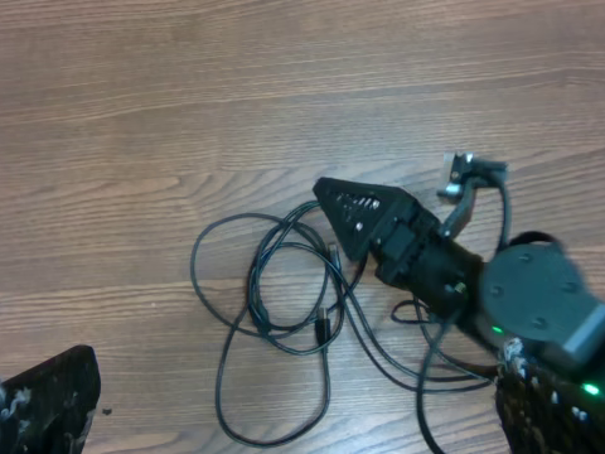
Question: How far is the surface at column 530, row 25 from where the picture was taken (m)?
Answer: I'd say 0.512 meters.

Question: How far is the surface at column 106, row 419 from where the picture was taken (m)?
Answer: I'd say 0.448 meters.

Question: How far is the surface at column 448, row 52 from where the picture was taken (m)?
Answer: I'd say 0.507 meters.

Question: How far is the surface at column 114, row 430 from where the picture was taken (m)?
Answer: I'd say 0.446 meters.

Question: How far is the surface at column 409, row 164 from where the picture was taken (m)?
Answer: I'd say 0.487 meters.

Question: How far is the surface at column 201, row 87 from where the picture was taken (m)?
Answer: I'd say 0.502 meters.

